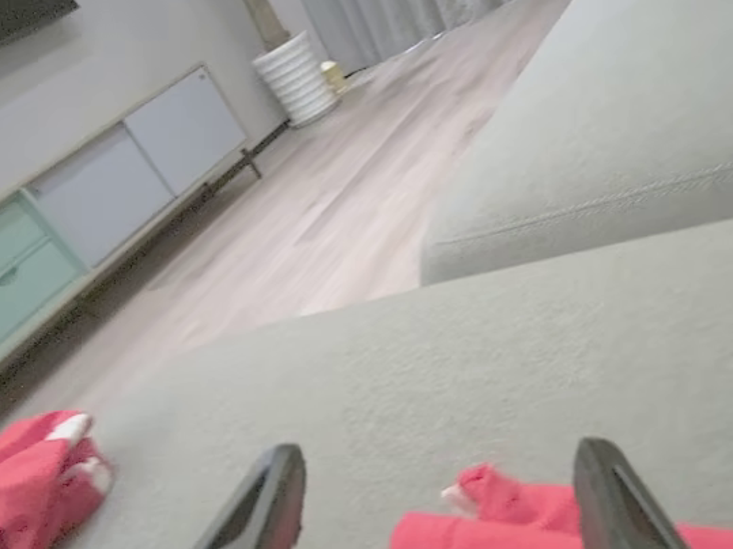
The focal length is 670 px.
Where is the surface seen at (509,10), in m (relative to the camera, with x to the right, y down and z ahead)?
(0.707, -1.274, 3.526)

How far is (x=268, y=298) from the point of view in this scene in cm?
178.7

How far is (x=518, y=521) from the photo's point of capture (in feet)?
0.56

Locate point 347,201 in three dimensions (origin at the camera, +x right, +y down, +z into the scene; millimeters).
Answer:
(-55, -215, 2161)

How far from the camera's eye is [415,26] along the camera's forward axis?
4035 millimetres

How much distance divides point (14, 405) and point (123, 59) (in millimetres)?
1651

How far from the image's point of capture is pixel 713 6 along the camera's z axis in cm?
66.2

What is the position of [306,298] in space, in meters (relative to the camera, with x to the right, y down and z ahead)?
(-0.143, 0.061, 1.653)

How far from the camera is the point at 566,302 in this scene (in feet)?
1.15

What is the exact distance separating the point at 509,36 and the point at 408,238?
1734mm

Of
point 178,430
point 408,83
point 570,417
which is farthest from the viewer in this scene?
point 408,83

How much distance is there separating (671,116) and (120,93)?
2.94 metres

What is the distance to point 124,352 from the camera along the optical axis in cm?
203.6

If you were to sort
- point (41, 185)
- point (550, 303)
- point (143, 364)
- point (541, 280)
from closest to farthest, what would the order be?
1. point (550, 303)
2. point (541, 280)
3. point (143, 364)
4. point (41, 185)

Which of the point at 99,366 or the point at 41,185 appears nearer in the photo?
the point at 99,366

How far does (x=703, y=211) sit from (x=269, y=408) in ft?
1.11

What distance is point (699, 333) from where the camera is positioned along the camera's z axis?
0.27 meters

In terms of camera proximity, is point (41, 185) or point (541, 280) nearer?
point (541, 280)

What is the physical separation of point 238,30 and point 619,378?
3789 mm

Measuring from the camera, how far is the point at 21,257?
7.308ft

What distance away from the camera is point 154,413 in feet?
1.69

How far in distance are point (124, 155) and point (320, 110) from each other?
4.356 ft

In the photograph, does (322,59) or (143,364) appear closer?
(143,364)
